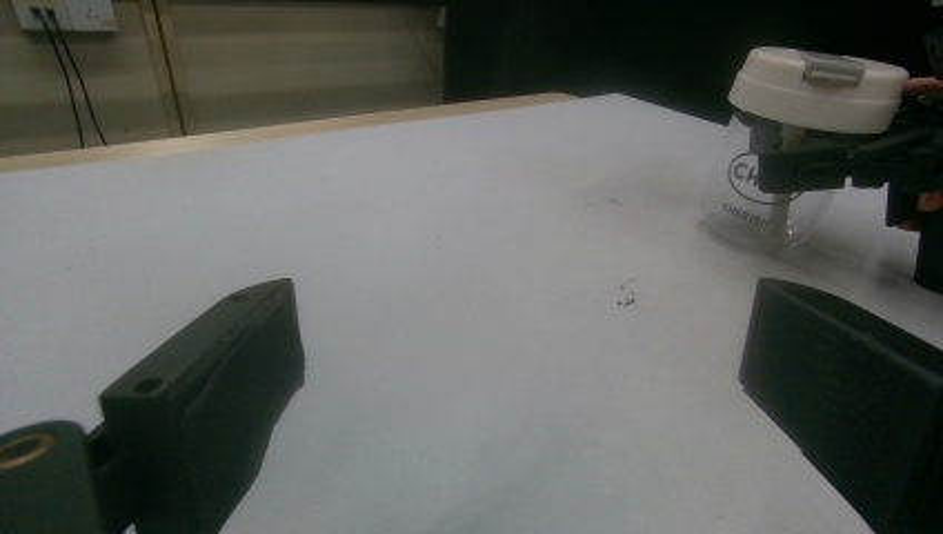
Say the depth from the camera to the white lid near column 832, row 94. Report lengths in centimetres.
25.1 centimetres
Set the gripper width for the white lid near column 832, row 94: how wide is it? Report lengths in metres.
0.039 metres
